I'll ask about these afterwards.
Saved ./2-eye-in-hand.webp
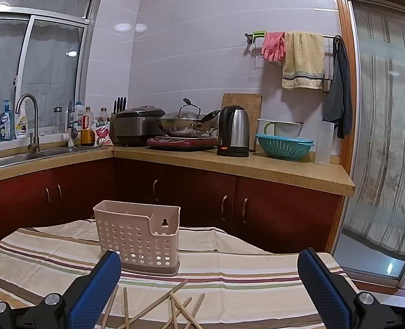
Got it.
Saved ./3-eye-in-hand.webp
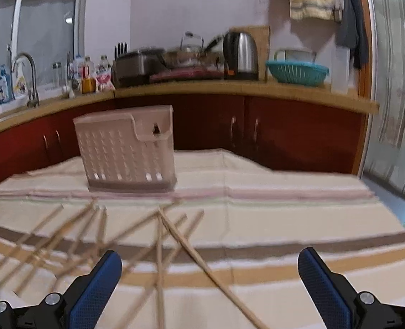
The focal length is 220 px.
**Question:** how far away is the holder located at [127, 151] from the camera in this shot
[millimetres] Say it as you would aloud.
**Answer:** Three hundred sixty-five millimetres.

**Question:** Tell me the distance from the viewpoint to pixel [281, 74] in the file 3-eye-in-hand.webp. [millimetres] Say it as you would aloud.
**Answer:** Eight hundred seventy-two millimetres.

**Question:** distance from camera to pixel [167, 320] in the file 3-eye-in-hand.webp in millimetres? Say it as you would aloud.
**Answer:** One hundred sixty-five millimetres.

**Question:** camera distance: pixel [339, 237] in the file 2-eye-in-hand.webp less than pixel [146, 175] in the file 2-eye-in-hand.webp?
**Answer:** No.

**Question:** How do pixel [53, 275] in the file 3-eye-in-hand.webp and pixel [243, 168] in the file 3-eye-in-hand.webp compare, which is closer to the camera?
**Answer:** Pixel [53, 275] in the file 3-eye-in-hand.webp.

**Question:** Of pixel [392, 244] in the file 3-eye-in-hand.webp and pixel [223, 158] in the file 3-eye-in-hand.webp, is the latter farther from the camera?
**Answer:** Yes.

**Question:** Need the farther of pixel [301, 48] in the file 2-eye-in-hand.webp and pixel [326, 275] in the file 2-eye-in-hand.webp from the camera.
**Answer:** Pixel [301, 48] in the file 2-eye-in-hand.webp.

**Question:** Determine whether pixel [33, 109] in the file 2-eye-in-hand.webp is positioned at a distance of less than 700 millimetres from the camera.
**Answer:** No.

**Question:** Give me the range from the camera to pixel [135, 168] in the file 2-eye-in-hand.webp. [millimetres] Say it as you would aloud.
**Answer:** One thousand seventy-three millimetres.

